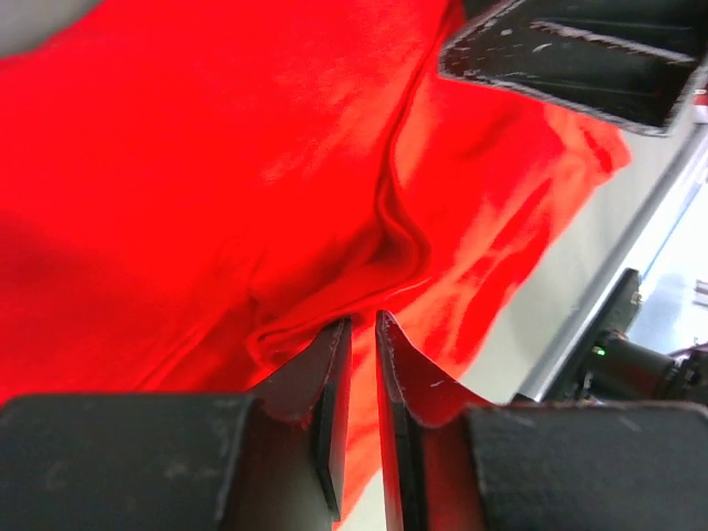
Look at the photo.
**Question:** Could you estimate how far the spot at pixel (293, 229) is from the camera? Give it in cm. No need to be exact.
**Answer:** About 14 centimetres

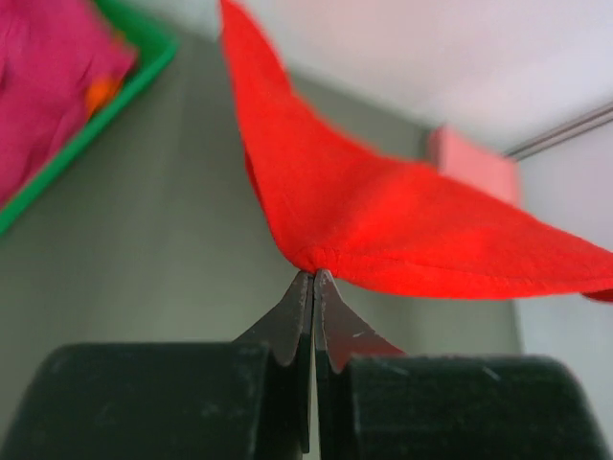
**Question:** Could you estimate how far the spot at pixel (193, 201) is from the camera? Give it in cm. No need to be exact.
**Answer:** About 51 centimetres

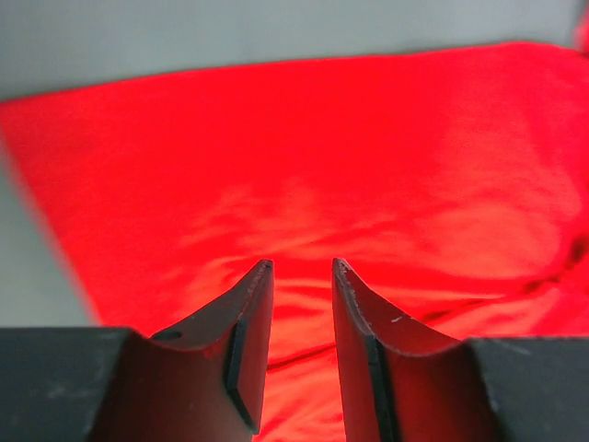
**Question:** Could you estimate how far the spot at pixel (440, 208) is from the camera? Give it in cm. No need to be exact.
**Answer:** About 27 centimetres

